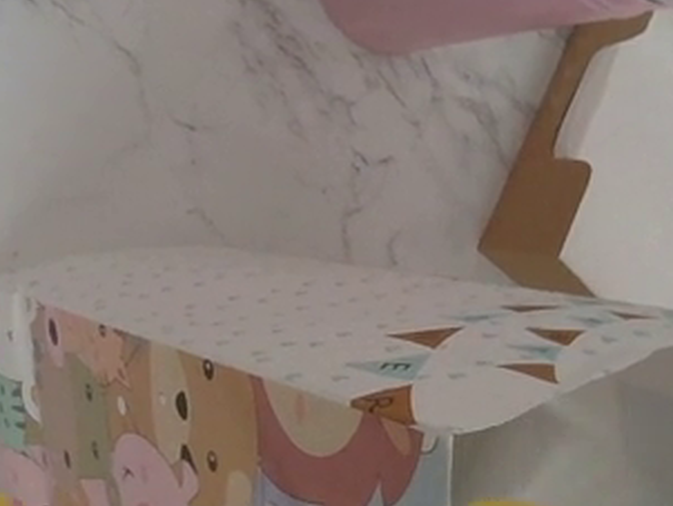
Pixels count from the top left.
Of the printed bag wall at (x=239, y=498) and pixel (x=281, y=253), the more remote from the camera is pixel (x=281, y=253).
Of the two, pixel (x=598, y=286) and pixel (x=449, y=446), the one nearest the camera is pixel (x=449, y=446).
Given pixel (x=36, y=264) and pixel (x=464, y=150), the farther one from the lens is pixel (x=464, y=150).
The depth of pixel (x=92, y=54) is 0.37 meters.
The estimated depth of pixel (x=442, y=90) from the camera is 0.51 meters.
